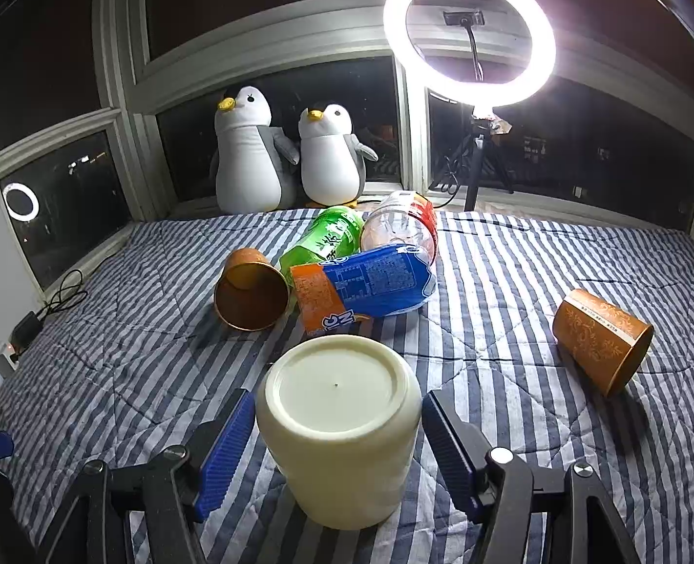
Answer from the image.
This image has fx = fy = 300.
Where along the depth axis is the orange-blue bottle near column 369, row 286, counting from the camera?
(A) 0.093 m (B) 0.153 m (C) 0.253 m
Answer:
(C) 0.253 m
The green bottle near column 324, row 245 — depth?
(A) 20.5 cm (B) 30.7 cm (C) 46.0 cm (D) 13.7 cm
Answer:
(B) 30.7 cm
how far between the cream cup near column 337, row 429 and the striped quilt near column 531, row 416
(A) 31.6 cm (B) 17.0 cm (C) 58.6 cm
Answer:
(B) 17.0 cm
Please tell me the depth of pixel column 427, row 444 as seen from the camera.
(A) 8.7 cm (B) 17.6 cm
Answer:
(B) 17.6 cm
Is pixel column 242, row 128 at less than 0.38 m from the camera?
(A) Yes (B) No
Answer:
(B) No
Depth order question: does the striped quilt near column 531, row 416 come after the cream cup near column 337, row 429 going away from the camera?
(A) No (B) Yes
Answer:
(B) Yes
